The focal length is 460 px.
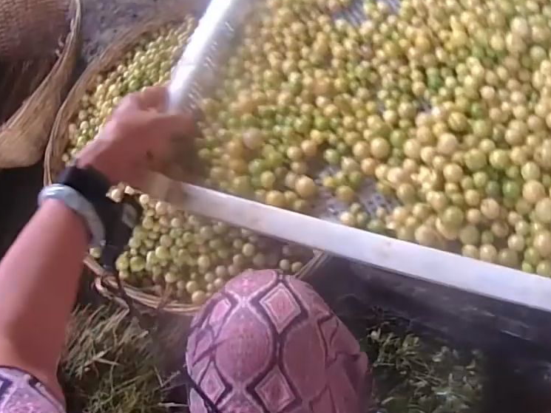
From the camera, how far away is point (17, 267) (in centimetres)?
29.9

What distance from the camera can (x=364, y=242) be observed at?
1.194ft

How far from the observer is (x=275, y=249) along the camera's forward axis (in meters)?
0.62

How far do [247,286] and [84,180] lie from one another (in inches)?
6.83

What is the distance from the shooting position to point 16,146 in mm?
768

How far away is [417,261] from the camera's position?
1.130 feet

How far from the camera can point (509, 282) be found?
31.4 cm

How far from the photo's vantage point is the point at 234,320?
341mm

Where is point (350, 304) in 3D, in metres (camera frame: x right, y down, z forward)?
(0.130, 0.173, 0.780)

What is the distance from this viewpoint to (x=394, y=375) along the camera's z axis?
70.5 centimetres

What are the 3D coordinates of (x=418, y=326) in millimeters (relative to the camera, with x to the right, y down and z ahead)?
(239, 206, 727)

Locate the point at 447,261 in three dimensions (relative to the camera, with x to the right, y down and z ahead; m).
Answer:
(0.134, 0.044, 0.338)

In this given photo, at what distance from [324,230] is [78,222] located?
0.685 ft

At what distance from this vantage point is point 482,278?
324 millimetres
